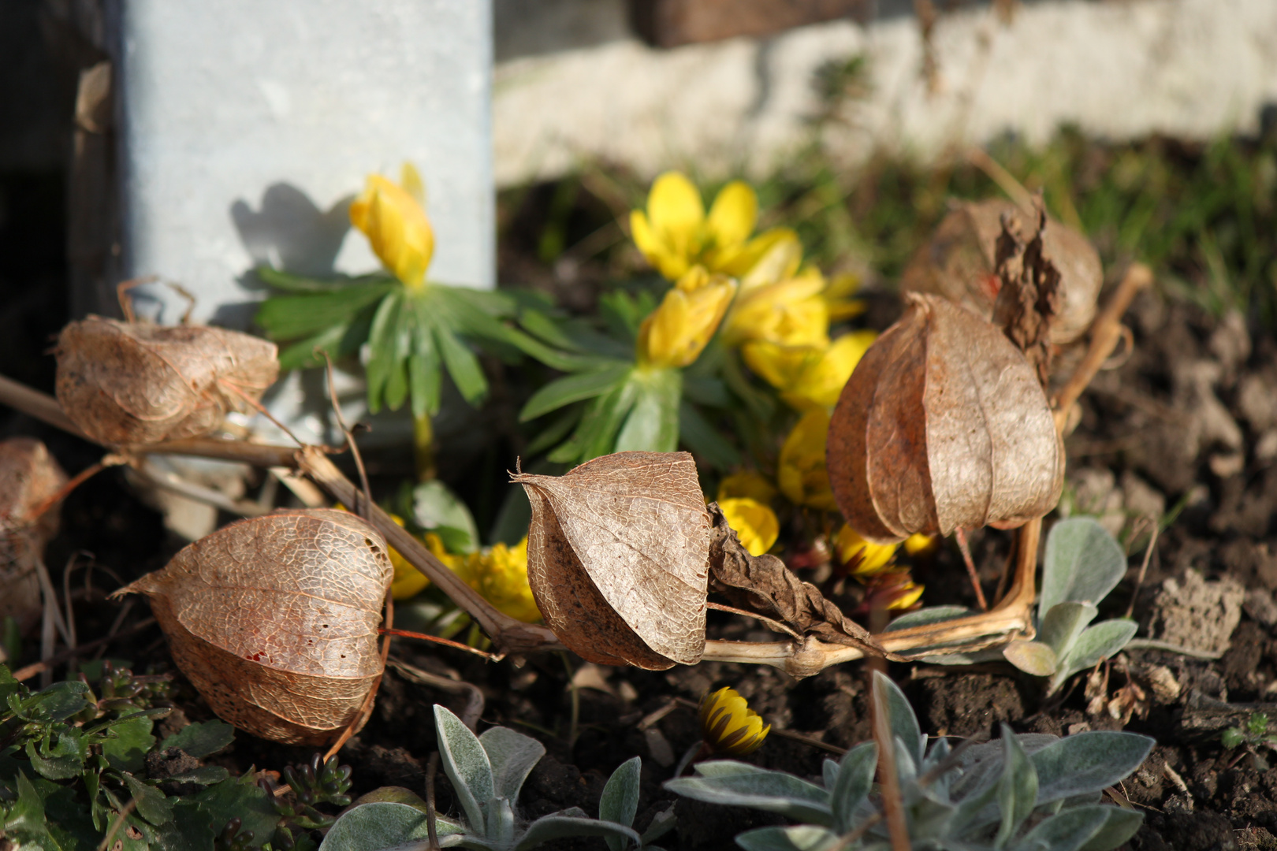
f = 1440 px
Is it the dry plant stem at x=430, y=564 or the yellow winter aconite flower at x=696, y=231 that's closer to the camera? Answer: I'd say the dry plant stem.
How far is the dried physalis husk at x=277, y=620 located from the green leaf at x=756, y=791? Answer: Close to 87 mm.
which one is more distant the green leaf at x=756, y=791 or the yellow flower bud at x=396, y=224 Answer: The yellow flower bud.
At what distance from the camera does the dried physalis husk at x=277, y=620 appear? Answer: Approximately 250 mm.
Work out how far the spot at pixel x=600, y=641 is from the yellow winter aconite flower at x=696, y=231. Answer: Approximately 136 mm.
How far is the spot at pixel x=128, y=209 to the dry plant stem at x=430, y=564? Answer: Looks like 114 mm.
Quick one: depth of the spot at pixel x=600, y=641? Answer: Its depth is about 242 mm.
